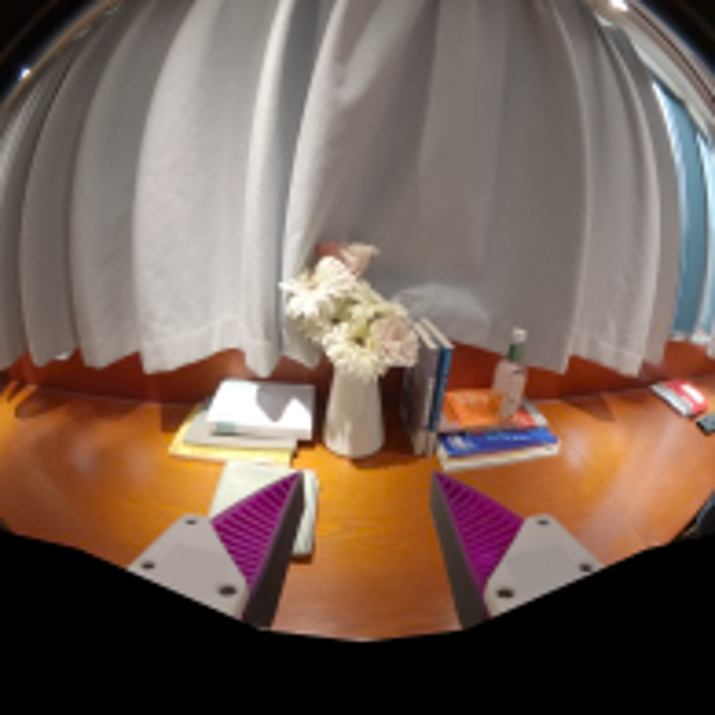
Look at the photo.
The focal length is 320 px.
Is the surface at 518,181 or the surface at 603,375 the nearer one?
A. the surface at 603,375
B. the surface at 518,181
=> B
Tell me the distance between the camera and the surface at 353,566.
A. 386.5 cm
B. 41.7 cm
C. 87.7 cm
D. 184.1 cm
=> B
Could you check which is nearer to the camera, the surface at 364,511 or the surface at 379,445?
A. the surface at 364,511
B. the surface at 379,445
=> A
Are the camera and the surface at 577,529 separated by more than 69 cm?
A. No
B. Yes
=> A
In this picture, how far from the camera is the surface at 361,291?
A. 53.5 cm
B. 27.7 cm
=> A
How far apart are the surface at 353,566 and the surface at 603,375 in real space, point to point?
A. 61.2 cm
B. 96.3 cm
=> B
